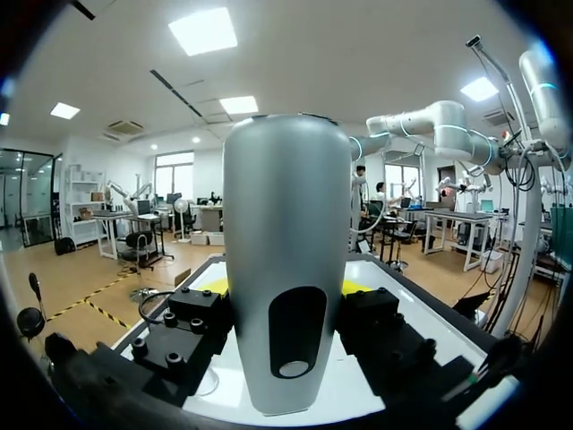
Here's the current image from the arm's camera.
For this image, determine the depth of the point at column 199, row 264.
The point at column 199, row 264 sits about 2.56 metres away.
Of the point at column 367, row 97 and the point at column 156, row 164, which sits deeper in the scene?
The point at column 156, row 164 is deeper.
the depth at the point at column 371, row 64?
The point at column 371, row 64 sits about 1.66 metres away.
